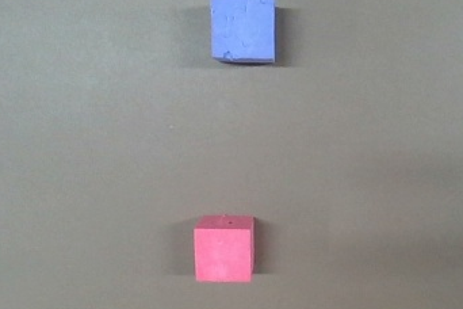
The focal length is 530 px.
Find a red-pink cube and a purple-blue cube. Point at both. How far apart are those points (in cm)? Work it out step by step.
Red-pink cube: pixel (224, 235), depth ≈ 55.6 cm
Purple-blue cube: pixel (244, 18), depth ≈ 50.5 cm
Difference across the image ≈ 21.1 cm
Depth difference = 55.6 - 50.5 = 5.1 cm
Distance = √(difference across the image² + depth difference²) = √(21.1² + 5.1²) = 21.7 cm
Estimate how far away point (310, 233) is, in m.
0.617
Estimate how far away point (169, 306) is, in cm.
63.5
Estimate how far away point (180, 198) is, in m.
0.604
